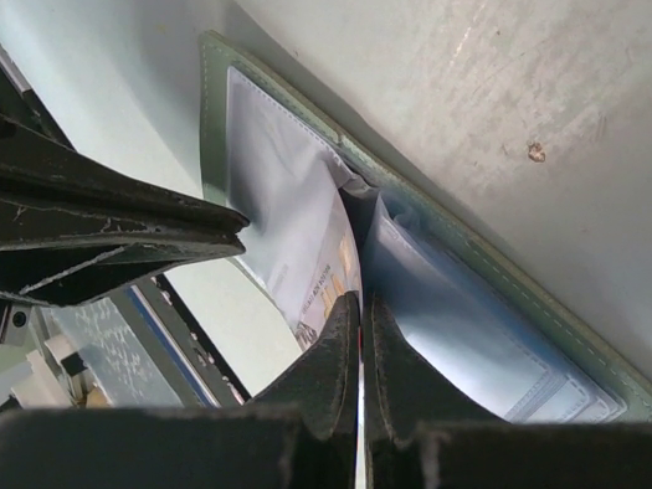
**Question:** Pixel (x=148, y=202) further away than pixel (x=425, y=327)? True or false?
**Answer:** True

**Question:** Between pixel (x=650, y=338) and pixel (x=492, y=353), what's closest to the camera?
**Answer:** Pixel (x=650, y=338)

**Question:** What's the length of the vector from pixel (x=492, y=353) to pixel (x=144, y=44)? In cm, please.
**Answer:** Approximately 17.6 centimetres

**Question:** Which is nearer to the camera, would you say: pixel (x=58, y=16) or pixel (x=144, y=44)?
**Answer:** Pixel (x=144, y=44)

**Question:** At what distance from the camera does pixel (x=11, y=221) appear? In cm, please.
**Answer:** Approximately 16.2 centimetres

**Question:** What is the direct line distance between pixel (x=148, y=202) and pixel (x=58, y=16)? In cm, please.
**Answer:** Approximately 15.3 centimetres

